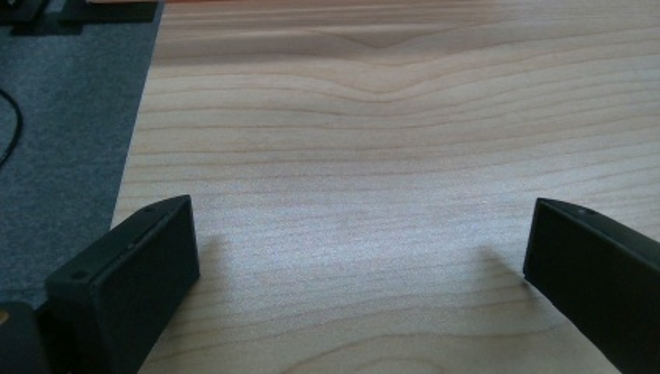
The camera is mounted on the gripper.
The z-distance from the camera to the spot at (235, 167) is 11.2 centimetres.
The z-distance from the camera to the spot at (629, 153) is 11.8 centimetres.
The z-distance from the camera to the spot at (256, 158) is 11.3 centimetres.
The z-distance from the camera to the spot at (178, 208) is 7.6 centimetres.
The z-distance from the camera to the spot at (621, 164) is 11.6 centimetres.
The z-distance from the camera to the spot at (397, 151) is 11.6 centimetres.
